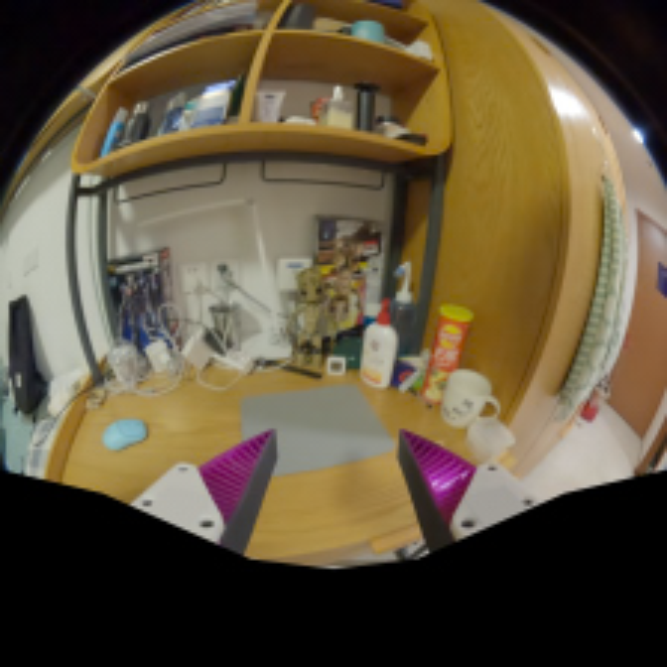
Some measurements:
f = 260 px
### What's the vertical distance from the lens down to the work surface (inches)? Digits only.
14.3

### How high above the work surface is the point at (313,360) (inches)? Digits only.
0.6

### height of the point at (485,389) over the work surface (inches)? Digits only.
3.1

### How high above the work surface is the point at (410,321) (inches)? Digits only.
4.5

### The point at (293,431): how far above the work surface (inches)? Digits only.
0.0

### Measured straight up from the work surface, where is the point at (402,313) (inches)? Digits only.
5.4

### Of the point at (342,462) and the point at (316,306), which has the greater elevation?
point at (316,306)

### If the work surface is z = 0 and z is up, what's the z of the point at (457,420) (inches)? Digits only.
0.8

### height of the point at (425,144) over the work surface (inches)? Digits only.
21.7

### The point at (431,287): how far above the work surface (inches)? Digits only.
8.4

